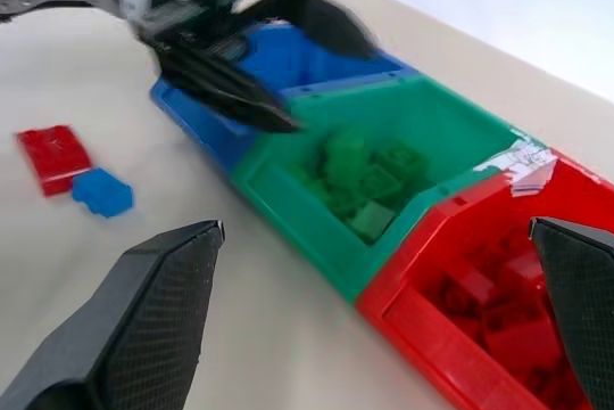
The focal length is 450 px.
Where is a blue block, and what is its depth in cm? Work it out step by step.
Pixel: (107, 197)
Edge pixels: (74, 176), (126, 208)
Apparent size = √((126 − 74)² + (208 − 176)²) = 61 px
Actual size ≈ 3.8 cm
Distance = focal length × actual size / apparent size = 450 × 3.8 / 61 = 28.0 cm
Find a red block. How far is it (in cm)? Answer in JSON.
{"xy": [57, 155], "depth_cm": 29.2}
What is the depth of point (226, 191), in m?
0.316
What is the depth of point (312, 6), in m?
0.258
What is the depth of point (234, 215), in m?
0.300
